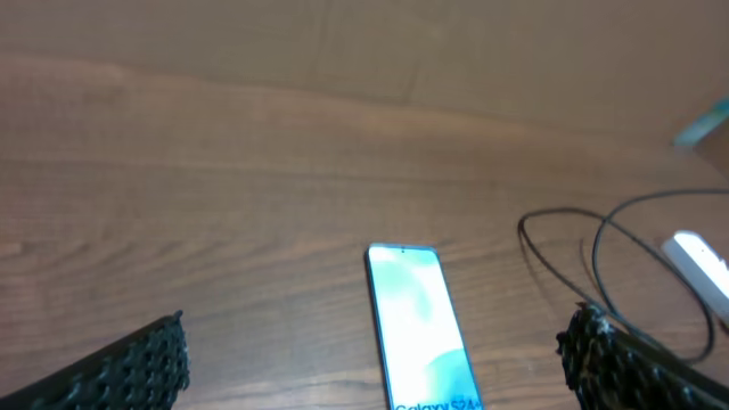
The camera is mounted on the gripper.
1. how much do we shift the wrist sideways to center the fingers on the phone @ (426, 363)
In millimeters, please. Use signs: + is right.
+49
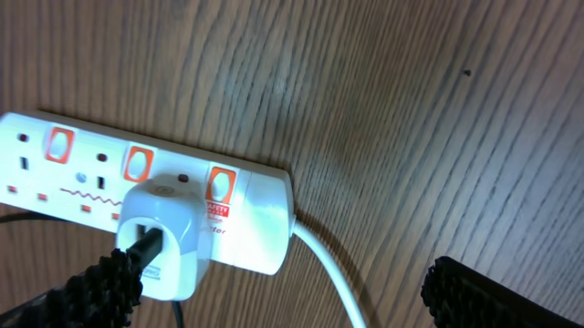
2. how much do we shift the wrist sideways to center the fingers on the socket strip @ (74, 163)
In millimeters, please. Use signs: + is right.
-139
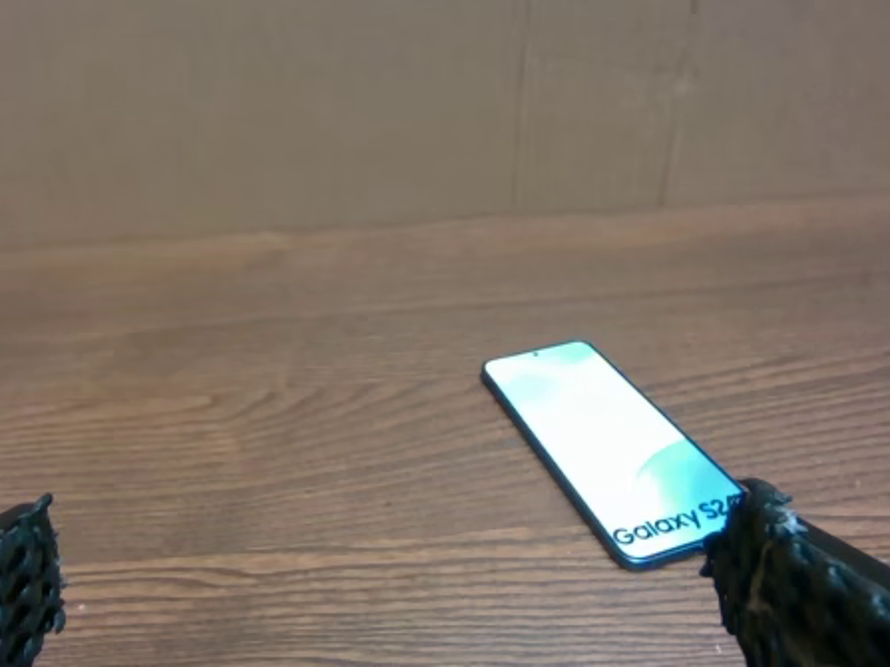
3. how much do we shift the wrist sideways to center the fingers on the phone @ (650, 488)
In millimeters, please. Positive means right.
+135
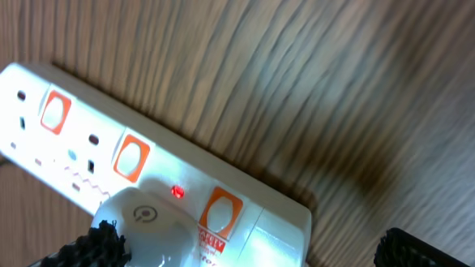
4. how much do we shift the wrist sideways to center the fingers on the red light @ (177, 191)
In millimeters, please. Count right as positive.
-39
